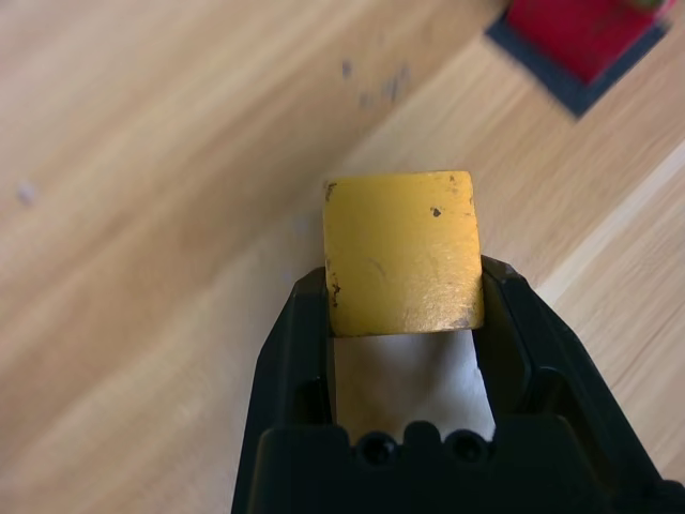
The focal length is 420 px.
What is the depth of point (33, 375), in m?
0.147
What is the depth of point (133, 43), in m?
0.168
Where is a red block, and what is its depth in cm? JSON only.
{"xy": [583, 34], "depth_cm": 14.5}
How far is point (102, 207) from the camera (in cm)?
15.8
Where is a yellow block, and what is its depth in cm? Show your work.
Location: (400, 232)
Edges: (398, 175), (407, 332)
Apparent size = √((407 - 398)² + (332 - 175)²) = 157 px
Physical size ≈ 4.1 cm
Depth = focal length · physical size / apparent size = 420 · 4.1 / 157 = 11.0 cm
